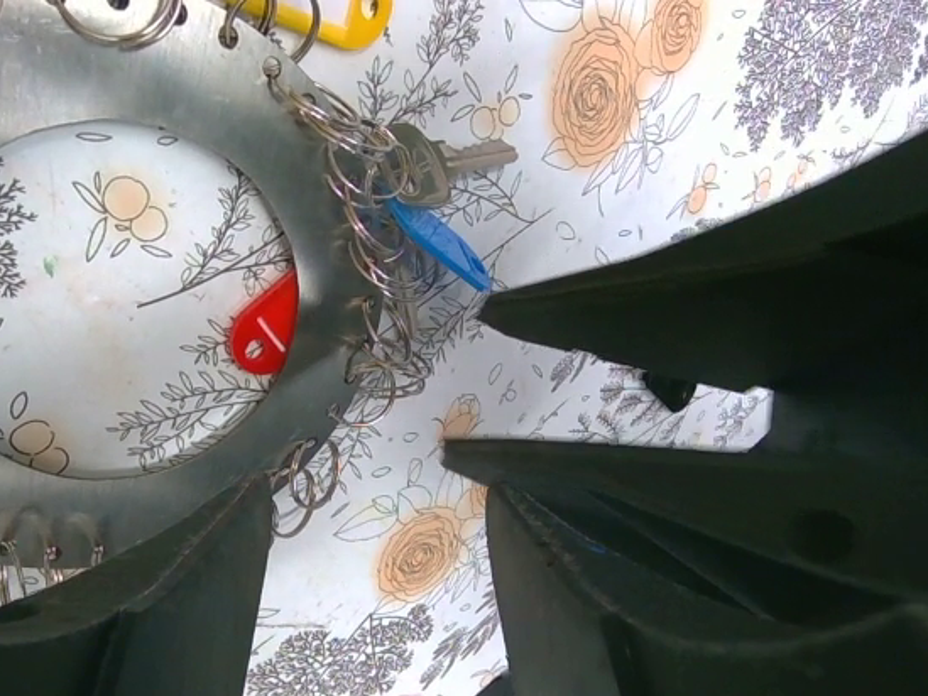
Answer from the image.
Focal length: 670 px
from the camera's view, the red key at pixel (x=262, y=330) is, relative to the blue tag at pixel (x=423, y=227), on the left.
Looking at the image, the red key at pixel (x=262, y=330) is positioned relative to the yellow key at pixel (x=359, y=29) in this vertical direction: down.
